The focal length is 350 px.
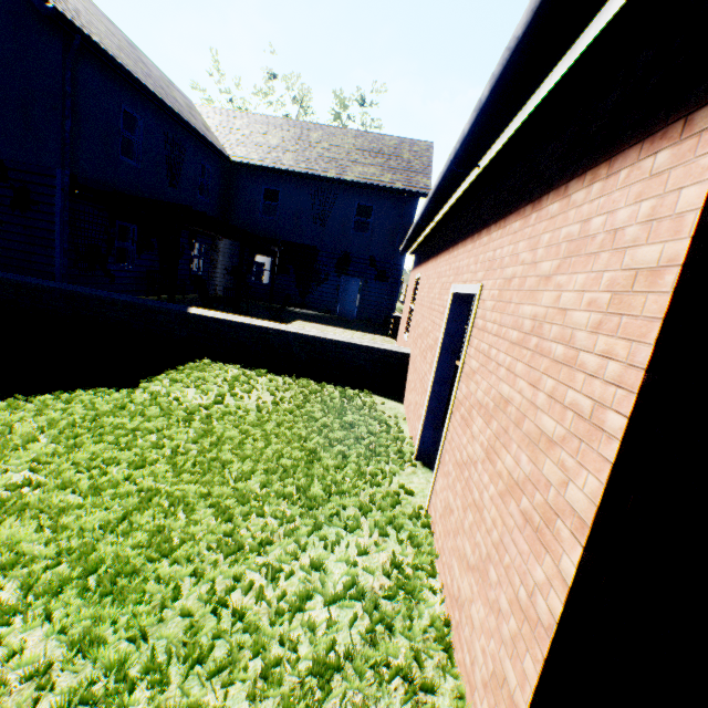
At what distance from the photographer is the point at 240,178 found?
18719 millimetres

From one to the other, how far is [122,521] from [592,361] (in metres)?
3.12

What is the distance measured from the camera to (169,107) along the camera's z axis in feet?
41.3

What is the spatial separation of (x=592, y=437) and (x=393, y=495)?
2.50 metres

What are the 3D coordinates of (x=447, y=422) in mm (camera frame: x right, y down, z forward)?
(849, 618, 3215)

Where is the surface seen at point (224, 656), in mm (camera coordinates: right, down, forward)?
(-670, 1559, 1824)

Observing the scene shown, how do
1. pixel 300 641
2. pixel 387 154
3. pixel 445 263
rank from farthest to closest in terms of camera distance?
pixel 387 154 → pixel 445 263 → pixel 300 641

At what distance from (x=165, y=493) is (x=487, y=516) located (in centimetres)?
249

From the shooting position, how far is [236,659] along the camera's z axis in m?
1.80

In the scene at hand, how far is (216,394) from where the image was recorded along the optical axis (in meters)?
5.22

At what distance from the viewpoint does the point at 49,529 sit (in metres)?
2.43

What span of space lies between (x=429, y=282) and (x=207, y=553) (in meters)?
5.21

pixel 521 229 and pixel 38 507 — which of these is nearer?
pixel 521 229

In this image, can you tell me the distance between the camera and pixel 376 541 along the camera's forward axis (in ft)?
9.17

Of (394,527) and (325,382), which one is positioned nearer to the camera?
(394,527)

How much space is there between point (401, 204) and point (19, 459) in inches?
724

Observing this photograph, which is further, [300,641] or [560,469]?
[300,641]

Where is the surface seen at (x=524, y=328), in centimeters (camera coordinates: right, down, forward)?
(97, -15, 200)

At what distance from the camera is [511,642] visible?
1.54m

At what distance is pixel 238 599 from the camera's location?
2170mm

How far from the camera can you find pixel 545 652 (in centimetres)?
130

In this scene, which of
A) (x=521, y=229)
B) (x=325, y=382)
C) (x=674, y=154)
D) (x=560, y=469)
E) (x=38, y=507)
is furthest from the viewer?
(x=325, y=382)

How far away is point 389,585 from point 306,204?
62.5 ft
